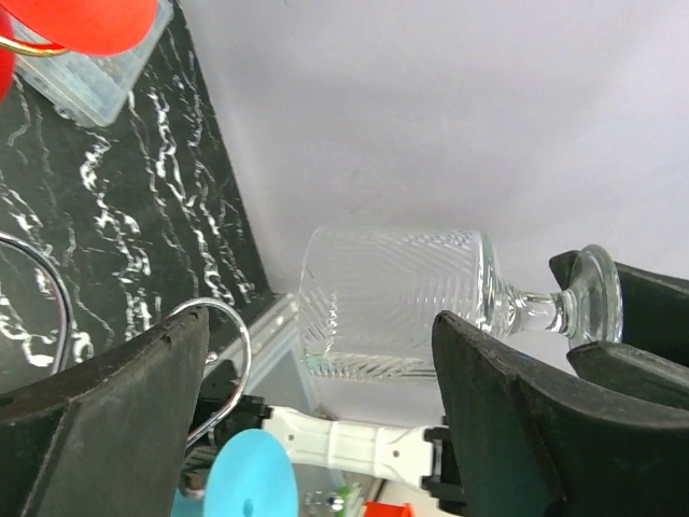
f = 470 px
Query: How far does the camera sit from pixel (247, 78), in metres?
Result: Around 0.685 metres.
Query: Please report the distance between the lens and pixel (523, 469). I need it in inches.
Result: It's 3.3 inches away.
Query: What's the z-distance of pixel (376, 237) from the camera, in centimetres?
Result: Its depth is about 18.2 centimetres.
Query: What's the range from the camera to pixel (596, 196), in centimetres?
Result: 54.8 centimetres from the camera.
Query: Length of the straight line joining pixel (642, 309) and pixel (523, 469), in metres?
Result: My estimate is 0.164 metres.
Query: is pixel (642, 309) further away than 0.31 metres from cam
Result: no
